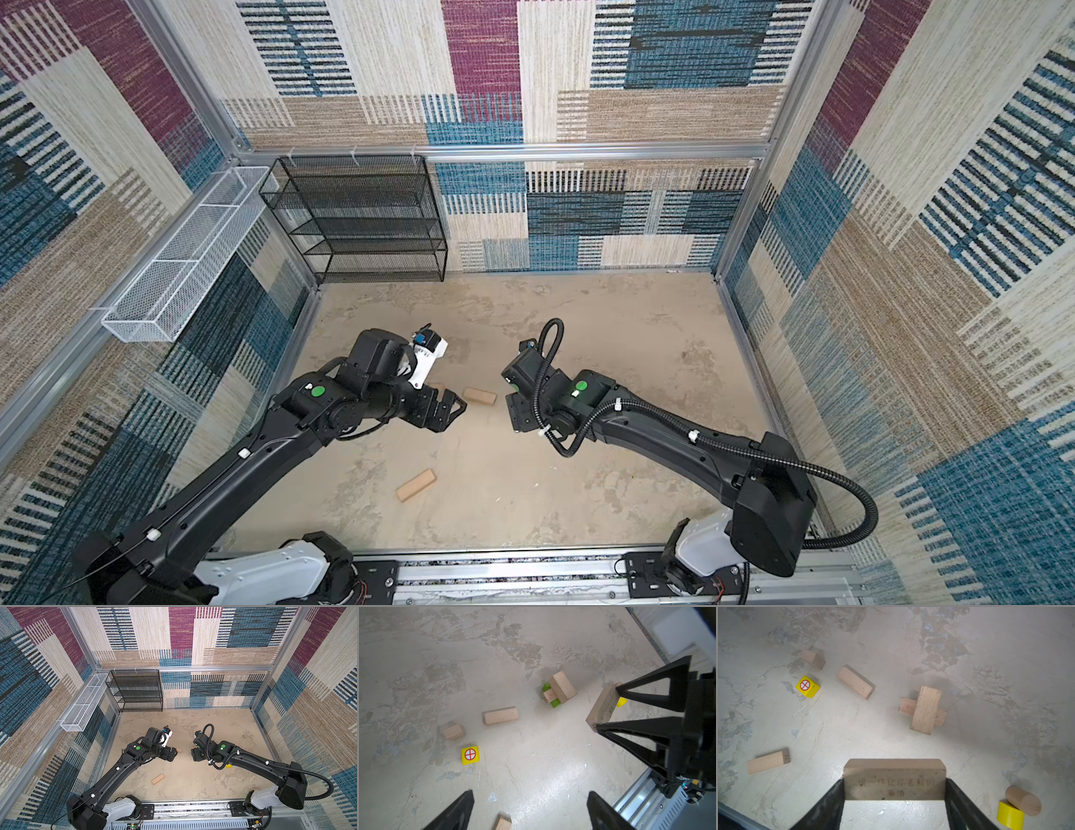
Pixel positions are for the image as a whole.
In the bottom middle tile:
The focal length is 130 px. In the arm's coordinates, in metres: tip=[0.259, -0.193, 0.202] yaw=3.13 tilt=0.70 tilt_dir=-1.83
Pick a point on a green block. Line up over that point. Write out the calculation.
Green block: at (556, 703)
Going straight down, the gripper lands at: (512, 758)
Gap right in the picture ≈ 0.106 m
Gap up in the picture ≈ 0.121 m
Picture right, in the arm's axes = (cos(yaw), sin(yaw)) = (cos(3.13), sin(3.13)) = (-1.000, 0.012)
Picture up, in the arm's axes = (-sin(yaw), cos(yaw)) = (-0.012, -1.000)
Move = gap right × picture right + gap up × picture up = 0.106 × (-1.000, 0.012) + 0.121 × (-0.012, -1.000) = (-0.107, -0.120) m
Goal = tip + move = (0.259, -0.193) + (-0.107, -0.120) = (0.152, -0.313) m
Length of the move = √((-0.107)² + (-0.120)²) = 0.161 m
Lined up already (within 0.02 m)? 0.161 ≥ 0.02, so no
